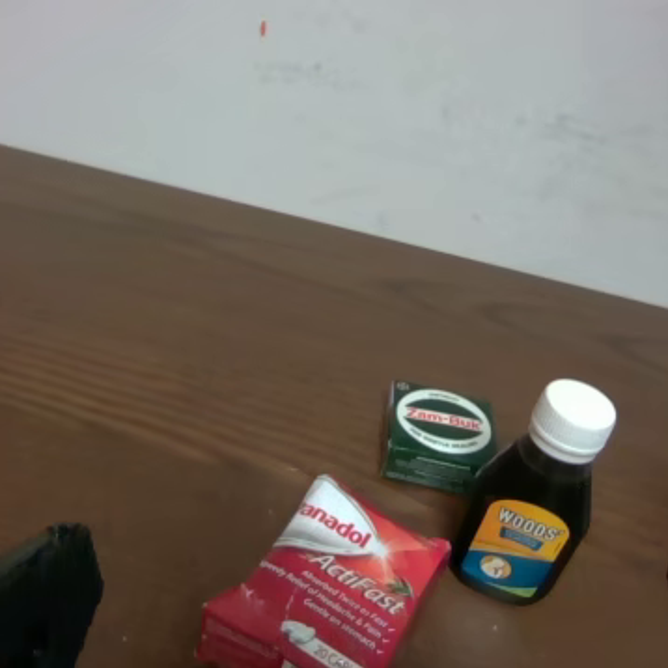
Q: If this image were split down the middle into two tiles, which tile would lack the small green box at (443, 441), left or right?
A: Left.
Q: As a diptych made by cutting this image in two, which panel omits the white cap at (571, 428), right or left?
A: Left.
